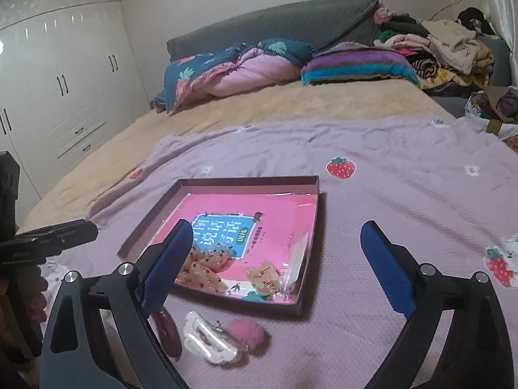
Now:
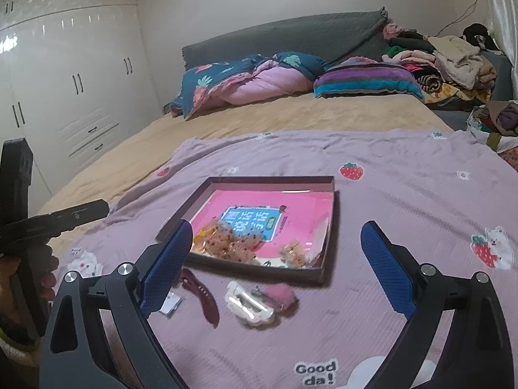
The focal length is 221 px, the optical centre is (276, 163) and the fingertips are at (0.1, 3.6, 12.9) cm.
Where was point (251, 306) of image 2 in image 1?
[212, 343]
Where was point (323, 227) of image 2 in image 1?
[302, 242]
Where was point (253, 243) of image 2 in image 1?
[220, 262]
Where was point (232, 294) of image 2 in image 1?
[191, 327]
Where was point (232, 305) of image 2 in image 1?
[190, 342]
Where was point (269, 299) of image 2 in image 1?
[232, 337]
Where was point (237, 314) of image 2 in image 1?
[195, 352]
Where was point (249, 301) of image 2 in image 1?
[210, 338]
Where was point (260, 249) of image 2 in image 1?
[228, 269]
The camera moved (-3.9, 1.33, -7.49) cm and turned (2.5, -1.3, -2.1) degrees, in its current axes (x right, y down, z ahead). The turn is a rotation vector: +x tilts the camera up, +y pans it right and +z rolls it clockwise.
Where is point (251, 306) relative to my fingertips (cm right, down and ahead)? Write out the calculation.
Match in image 1: (212, 343)
Lens distortion: too large to triangulate
Depth ≈ 23.5 cm
Right of the camera ≈ -3.1 cm
Down from the camera ≈ 18.0 cm
Offset = (right, down, depth) - fingertips = (-3.1, 18.0, 23.5) - (0.1, 3.6, 12.9) = (-3.2, 14.4, 10.6) cm
Would closing now pinch that exact spot? no
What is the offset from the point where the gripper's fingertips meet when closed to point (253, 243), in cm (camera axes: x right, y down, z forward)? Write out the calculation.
Match in image 1: (220, 262)
Lens distortion: too large to triangulate
Depth ≈ 35.0 cm
Right of the camera ≈ -3.8 cm
Down from the camera ≈ 13.3 cm
Offset = (right, down, depth) - fingertips = (-3.8, 13.3, 35.0) - (0.1, 3.6, 12.9) = (-3.9, 9.7, 22.1) cm
Would closing now pinch that exact spot? no
